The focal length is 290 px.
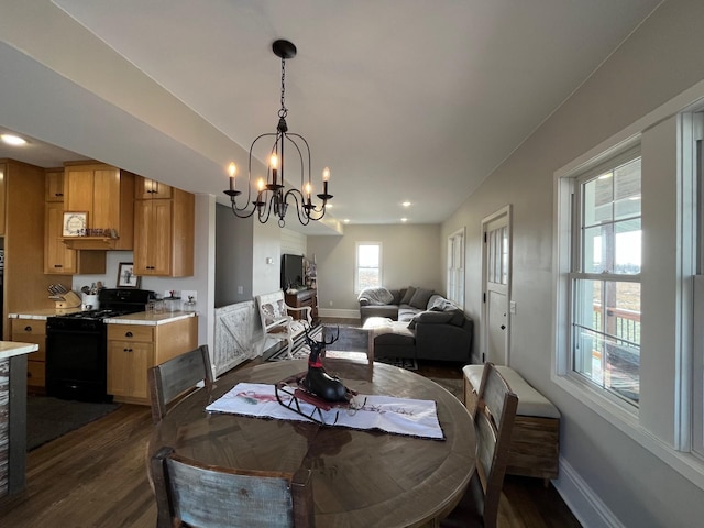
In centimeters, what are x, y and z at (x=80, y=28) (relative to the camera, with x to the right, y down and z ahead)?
(-127, -110, 136)

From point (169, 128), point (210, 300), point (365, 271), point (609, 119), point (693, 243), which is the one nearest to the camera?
point (693, 243)

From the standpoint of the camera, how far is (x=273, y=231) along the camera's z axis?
5.17m

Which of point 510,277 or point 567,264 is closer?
point 567,264

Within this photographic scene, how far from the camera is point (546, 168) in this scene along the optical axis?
86.3 inches

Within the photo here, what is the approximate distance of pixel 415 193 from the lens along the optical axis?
14.4ft

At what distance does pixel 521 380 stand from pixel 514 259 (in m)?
1.07

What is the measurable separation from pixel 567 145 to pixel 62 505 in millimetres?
3854

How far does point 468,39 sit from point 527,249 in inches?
68.0

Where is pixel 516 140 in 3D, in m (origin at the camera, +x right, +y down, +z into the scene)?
(1.44, -1.08, 2.55)

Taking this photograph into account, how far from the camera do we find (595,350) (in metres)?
1.81

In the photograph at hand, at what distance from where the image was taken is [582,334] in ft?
6.29

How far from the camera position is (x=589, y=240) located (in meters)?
1.88

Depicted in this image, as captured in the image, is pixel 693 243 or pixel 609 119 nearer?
pixel 693 243

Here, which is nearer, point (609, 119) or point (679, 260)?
point (679, 260)

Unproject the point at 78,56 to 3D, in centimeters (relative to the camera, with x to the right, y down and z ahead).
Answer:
(-127, -96, 135)

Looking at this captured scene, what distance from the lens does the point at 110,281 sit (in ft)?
12.0

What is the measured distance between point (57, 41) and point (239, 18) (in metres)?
0.80

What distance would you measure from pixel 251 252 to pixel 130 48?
10.2 feet

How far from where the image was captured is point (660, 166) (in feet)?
3.99

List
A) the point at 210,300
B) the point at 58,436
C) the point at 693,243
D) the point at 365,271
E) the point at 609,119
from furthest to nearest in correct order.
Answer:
the point at 365,271 > the point at 210,300 > the point at 58,436 > the point at 609,119 > the point at 693,243

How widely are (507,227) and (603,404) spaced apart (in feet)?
6.01

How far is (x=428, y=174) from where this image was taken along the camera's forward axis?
138 inches
